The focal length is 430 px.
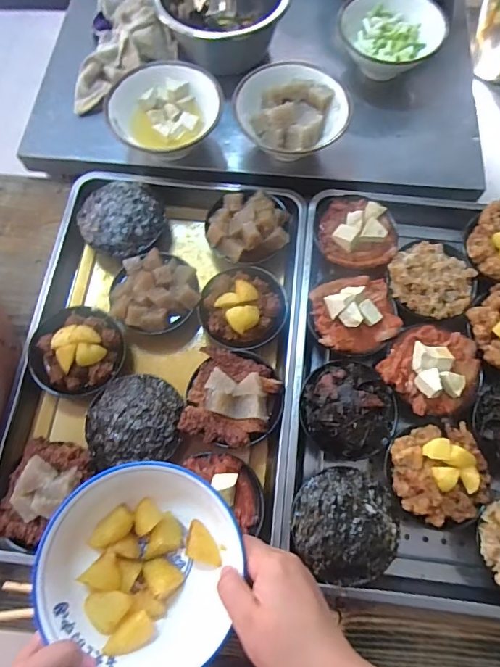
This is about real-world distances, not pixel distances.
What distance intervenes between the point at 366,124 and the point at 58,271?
1.935 ft

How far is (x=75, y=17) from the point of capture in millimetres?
901

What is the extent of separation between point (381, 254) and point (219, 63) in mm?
464

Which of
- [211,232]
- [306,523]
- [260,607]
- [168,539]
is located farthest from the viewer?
[211,232]

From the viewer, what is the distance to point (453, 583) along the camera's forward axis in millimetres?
572

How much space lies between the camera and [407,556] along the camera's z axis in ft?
1.90

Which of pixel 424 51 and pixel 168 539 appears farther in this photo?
pixel 424 51

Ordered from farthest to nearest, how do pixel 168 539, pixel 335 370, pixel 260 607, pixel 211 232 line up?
1. pixel 211 232
2. pixel 335 370
3. pixel 168 539
4. pixel 260 607

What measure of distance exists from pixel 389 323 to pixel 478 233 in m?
0.21

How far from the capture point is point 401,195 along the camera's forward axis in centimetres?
73.1

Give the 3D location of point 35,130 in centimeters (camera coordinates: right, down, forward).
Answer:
(-39.4, -37.3, 79.2)

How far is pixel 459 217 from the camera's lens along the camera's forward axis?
724 millimetres

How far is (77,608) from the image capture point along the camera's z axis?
1.127ft

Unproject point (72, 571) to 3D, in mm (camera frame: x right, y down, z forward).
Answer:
(-144, 193, 349)

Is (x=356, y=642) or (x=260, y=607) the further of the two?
(x=356, y=642)

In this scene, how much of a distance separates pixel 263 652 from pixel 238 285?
457mm

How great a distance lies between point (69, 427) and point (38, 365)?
0.10 m

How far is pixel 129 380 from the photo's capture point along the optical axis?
60.8 centimetres

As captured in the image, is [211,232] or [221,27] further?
[221,27]

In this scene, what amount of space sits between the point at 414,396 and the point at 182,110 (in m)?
0.58

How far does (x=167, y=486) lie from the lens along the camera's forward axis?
38.8 cm

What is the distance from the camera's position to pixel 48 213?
2.569ft

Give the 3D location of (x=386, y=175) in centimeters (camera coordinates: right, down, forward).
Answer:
(22.9, -26.6, 72.2)
